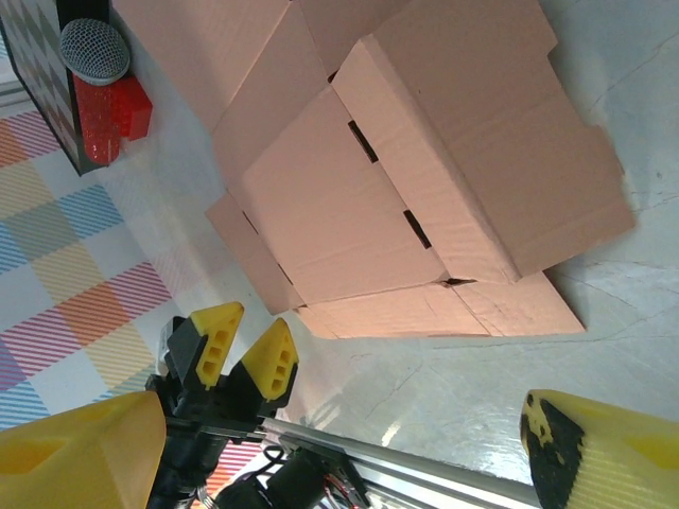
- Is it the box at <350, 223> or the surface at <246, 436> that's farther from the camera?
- the surface at <246, 436>
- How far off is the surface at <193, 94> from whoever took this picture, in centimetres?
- around 28 centimeters
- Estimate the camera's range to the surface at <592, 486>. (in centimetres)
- around 7 centimeters
